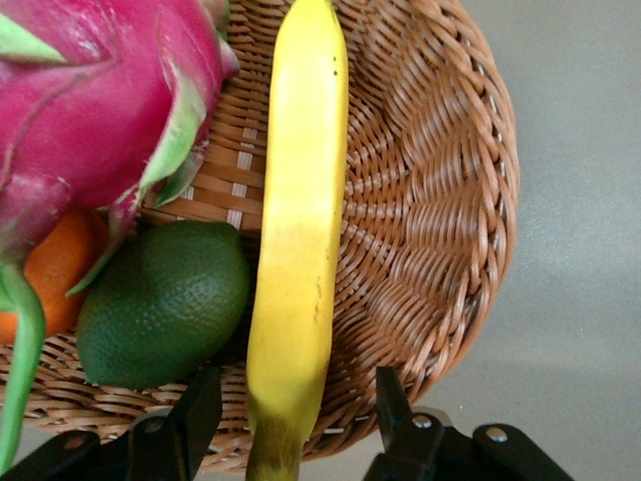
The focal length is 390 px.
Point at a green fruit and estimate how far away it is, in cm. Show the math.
Location: (165, 303)
Edges: (78, 330), (248, 279)
Span in pixels = sqrt((248 - 78)**2 + (330 - 279)**2) = 177 px
True span ~ 7.4 cm
Distance from the camera = focal length * true span / span in pixels = 390 * 7.4 / 177 = 16.3 cm
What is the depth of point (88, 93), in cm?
12.9
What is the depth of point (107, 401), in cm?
17.7
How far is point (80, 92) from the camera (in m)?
0.128
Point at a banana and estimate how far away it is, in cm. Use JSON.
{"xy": [290, 333], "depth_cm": 15.6}
